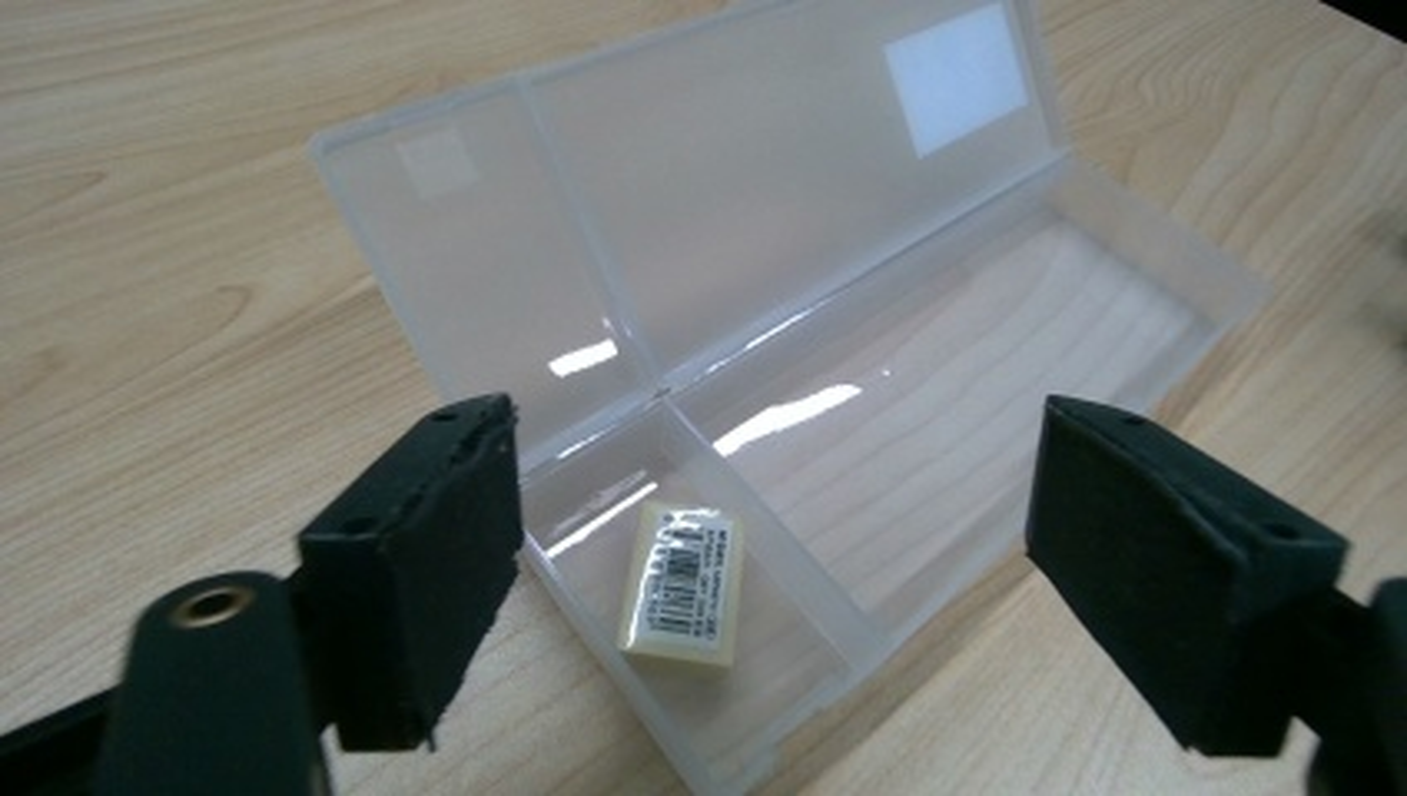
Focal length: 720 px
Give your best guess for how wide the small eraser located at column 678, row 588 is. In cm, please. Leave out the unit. 2.2
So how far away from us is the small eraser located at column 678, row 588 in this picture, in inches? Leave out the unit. 5.8
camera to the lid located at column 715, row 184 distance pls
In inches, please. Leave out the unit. 6.6
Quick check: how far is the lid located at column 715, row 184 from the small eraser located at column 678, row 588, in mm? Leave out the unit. 91
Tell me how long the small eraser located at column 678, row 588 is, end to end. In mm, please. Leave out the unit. 32
